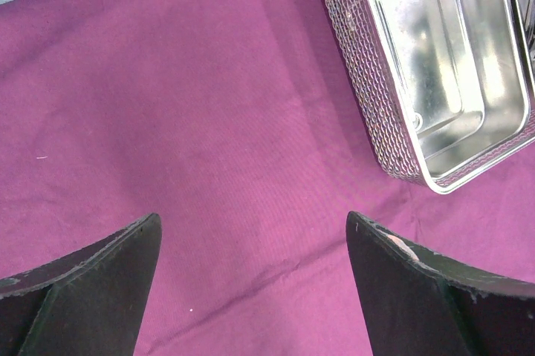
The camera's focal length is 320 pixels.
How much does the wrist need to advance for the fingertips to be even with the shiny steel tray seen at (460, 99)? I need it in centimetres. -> Approximately 21 centimetres
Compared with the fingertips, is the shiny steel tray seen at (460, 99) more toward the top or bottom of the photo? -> Top
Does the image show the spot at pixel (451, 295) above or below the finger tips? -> Below
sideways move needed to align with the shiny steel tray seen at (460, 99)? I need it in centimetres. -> Right 23 centimetres
